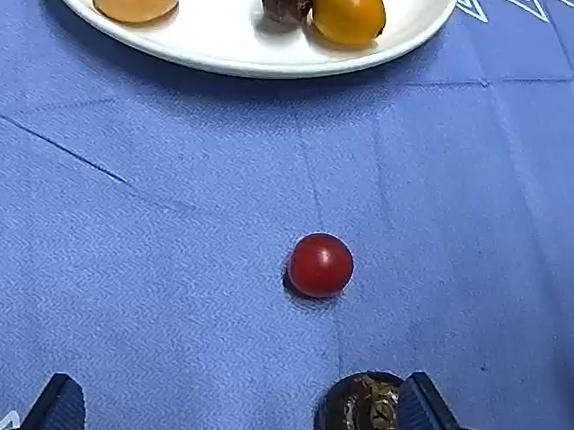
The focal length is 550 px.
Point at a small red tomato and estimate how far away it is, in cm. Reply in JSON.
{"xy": [320, 263], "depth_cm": 22.5}
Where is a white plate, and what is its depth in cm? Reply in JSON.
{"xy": [217, 31], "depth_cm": 27.6}
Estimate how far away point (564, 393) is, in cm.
23.8
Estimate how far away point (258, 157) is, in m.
0.261
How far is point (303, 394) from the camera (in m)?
0.227
